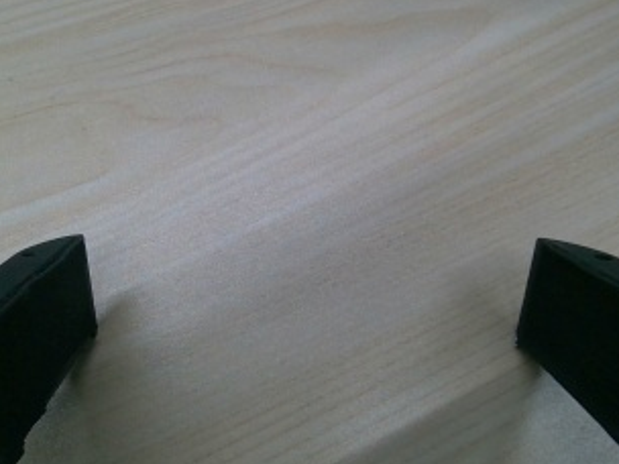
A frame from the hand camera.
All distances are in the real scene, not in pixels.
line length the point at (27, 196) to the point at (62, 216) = 0.5 inches.
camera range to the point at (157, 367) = 3.6 inches.
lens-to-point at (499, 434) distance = 3.7 inches.
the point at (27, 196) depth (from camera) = 4.2 inches.
